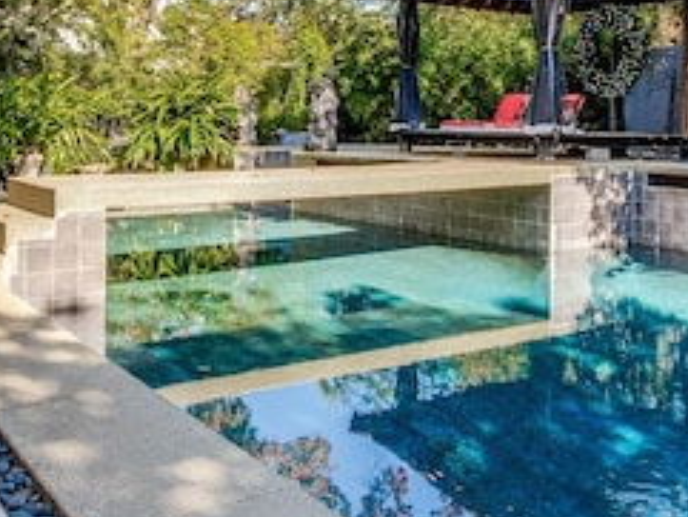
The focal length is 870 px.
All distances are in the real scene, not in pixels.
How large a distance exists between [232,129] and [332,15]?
28.7 feet

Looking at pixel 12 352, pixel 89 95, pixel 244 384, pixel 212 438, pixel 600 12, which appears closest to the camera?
pixel 212 438

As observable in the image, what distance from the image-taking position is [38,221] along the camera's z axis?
20.0ft

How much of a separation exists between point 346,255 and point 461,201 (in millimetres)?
1487

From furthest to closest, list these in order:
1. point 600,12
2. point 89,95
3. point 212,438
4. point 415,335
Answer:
point 600,12 → point 89,95 → point 415,335 → point 212,438

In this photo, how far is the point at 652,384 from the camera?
4.92m

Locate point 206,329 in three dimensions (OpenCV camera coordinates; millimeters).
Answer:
(-935, 460, 6153)

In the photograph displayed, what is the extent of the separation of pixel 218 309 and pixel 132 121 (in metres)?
2.66

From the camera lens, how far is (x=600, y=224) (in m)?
8.64

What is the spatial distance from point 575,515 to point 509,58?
41.0 ft

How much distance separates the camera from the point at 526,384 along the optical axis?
4.94 meters

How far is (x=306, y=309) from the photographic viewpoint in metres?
6.72

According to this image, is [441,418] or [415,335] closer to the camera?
[441,418]

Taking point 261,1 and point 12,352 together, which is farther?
point 261,1

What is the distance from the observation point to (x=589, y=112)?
1344 cm

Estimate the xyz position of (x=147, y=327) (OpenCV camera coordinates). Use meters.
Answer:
(-1.35, 0.44, 6.19)

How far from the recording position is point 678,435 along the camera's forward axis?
4.17m

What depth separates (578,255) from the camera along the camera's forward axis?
27.7 ft

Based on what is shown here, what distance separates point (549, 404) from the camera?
4.62 m

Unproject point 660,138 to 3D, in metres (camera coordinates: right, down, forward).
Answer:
(4.00, -1.53, 10.69)

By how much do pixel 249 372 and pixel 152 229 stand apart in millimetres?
6187

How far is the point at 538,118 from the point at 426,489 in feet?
23.3

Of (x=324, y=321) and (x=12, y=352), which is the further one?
(x=324, y=321)
